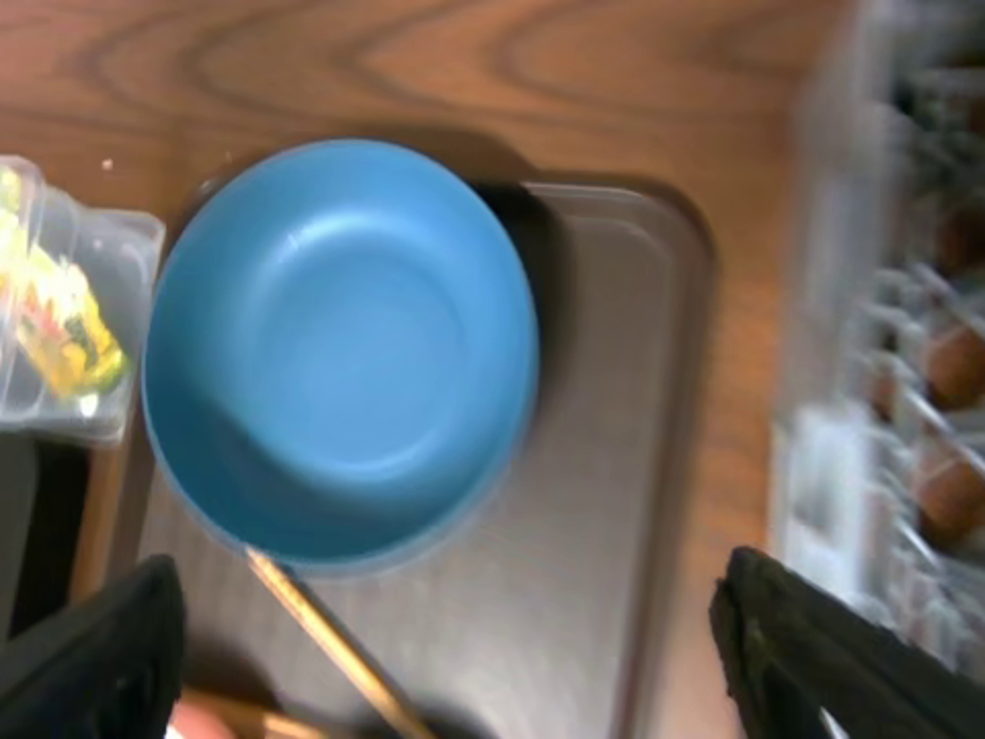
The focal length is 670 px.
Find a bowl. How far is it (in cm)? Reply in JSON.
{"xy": [343, 341], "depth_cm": 36.0}
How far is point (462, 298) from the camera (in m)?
0.338
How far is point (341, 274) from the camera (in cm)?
36.4
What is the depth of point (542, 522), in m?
0.319
